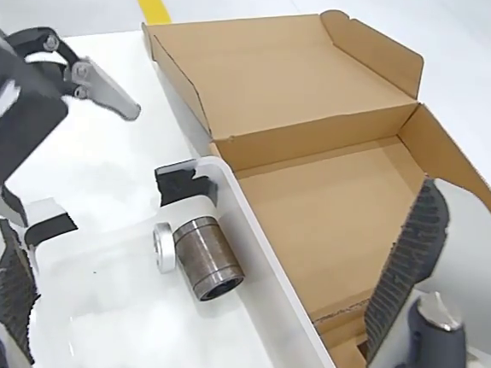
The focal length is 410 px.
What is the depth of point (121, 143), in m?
0.505
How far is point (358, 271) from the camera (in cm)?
47.1
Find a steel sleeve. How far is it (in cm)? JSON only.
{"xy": [211, 262], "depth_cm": 39.1}
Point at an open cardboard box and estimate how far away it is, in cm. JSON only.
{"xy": [352, 190], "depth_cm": 53.1}
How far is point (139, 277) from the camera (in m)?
0.423
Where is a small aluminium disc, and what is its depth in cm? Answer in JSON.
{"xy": [165, 248], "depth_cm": 39.5}
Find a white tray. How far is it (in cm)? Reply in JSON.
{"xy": [290, 334], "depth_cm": 35.7}
